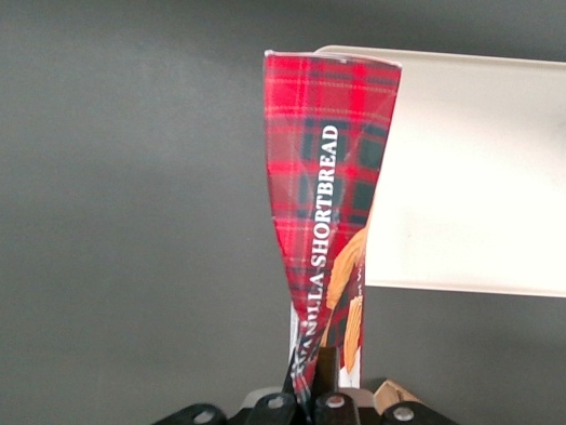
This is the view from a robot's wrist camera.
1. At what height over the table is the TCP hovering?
33.4 centimeters
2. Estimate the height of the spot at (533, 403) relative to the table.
0.0 centimeters
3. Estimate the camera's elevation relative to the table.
48.9 centimeters
